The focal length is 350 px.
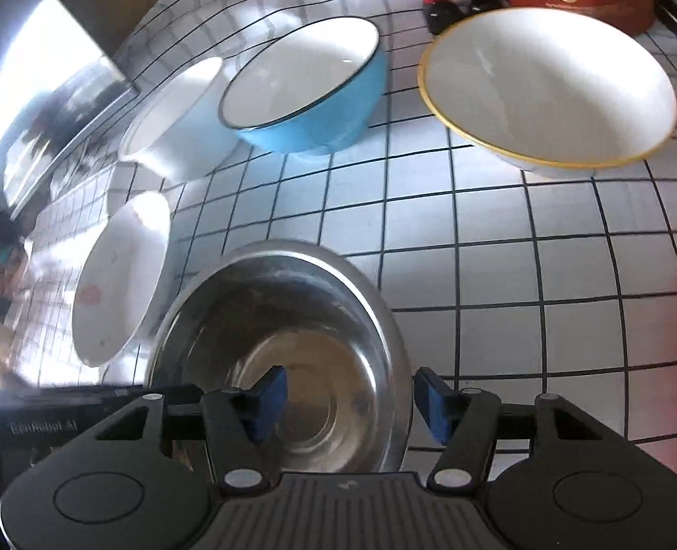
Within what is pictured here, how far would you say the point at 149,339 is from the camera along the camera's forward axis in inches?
11.66

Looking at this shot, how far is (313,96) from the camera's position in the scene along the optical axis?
28.3 centimetres

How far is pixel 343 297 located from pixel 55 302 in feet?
1.877

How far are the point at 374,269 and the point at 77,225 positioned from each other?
1.539 ft

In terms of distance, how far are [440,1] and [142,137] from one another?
1.159 feet

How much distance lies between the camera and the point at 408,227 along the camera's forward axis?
22.4 centimetres

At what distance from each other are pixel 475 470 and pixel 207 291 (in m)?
0.154

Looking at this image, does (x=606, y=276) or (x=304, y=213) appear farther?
(x=304, y=213)

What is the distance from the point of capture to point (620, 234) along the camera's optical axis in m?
0.161

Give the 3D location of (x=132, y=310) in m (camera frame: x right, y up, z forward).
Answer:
(-0.211, -0.035, 0.321)

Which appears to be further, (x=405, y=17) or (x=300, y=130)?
(x=405, y=17)

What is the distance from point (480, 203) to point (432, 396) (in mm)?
148

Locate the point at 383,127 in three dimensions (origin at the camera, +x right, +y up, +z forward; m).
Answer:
(0.036, 0.118, 0.269)

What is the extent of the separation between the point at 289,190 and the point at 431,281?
14.5cm

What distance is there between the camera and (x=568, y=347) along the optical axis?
15.5 cm

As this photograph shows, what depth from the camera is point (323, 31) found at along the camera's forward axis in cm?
25.8

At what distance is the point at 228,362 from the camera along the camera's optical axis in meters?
0.188

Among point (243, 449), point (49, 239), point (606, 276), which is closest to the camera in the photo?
point (243, 449)

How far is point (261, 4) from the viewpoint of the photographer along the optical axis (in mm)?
332

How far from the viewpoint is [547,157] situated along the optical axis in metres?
0.198

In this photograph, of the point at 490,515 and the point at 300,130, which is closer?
the point at 490,515

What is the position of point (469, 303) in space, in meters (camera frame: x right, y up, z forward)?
(0.072, -0.016, 0.189)

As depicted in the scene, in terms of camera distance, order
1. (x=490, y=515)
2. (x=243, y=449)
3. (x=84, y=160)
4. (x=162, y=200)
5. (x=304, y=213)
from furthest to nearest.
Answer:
(x=84, y=160), (x=162, y=200), (x=304, y=213), (x=243, y=449), (x=490, y=515)
